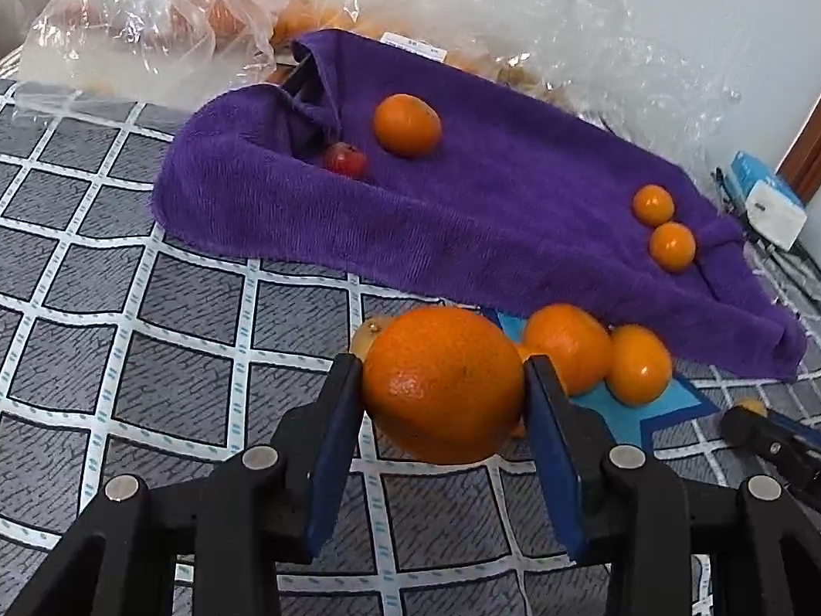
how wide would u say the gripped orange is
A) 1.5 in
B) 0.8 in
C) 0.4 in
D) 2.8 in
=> A) 1.5 in
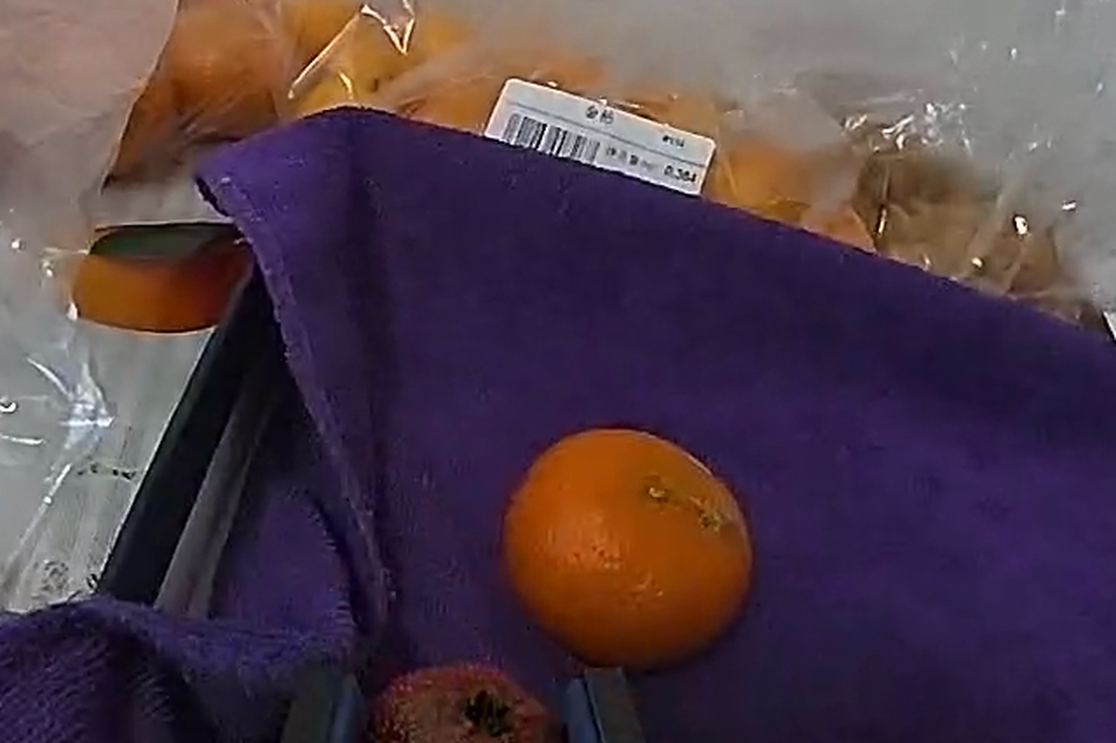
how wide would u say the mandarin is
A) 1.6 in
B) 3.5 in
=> A) 1.6 in
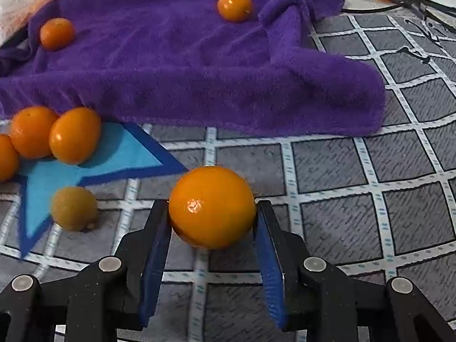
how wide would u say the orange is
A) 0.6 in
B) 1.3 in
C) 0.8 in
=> B) 1.3 in
